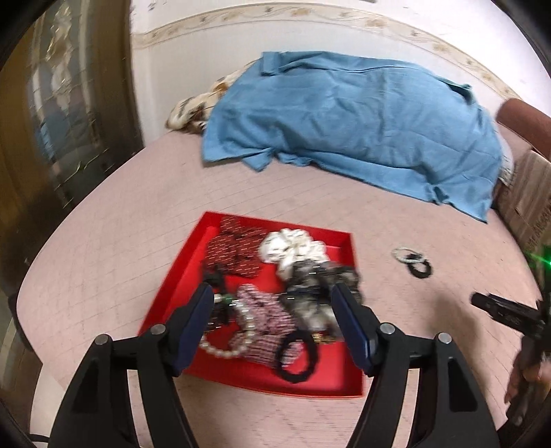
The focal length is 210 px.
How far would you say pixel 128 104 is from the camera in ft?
2.398

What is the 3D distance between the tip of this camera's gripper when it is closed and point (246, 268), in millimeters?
137

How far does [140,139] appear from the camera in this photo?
0.893 m

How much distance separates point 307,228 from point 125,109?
1071mm

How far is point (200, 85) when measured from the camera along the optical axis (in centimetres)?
76.9

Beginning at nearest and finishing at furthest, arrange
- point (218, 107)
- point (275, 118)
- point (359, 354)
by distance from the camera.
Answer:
point (359, 354), point (275, 118), point (218, 107)

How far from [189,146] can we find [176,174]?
0.165 m

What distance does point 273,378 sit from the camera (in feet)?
0.594

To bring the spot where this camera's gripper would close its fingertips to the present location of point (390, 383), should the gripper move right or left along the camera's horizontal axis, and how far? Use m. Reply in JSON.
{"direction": "right", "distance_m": 0.036}

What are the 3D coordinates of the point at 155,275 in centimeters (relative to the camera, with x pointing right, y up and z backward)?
(-16.9, -6.4, -26.6)

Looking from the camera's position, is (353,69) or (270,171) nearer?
(270,171)

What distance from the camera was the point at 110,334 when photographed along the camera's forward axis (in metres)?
0.188

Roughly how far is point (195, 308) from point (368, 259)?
29.8 cm

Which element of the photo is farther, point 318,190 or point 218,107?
point 218,107

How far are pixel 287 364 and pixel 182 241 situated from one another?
0.244 m

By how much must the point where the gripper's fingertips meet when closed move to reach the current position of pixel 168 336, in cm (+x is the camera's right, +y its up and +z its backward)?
(-4.2, -0.7, 6.1)

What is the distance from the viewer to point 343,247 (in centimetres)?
31.9

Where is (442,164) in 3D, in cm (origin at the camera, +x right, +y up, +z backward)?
(49.0, 19.3, -44.5)

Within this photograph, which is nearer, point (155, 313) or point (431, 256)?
point (155, 313)

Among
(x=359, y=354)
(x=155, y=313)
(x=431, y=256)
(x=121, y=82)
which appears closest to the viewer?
(x=359, y=354)

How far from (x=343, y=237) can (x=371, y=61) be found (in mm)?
731

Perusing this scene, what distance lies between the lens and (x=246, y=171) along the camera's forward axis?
497mm

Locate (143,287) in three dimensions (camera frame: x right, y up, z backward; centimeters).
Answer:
(-18.2, -7.9, -24.9)

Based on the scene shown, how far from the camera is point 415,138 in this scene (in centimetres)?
43.6

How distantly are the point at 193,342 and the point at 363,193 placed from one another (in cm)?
47.4

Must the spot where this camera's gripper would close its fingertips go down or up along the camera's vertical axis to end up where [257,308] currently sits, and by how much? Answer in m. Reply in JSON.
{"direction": "down", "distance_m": 0.047}

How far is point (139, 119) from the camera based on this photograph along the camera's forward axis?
833 mm
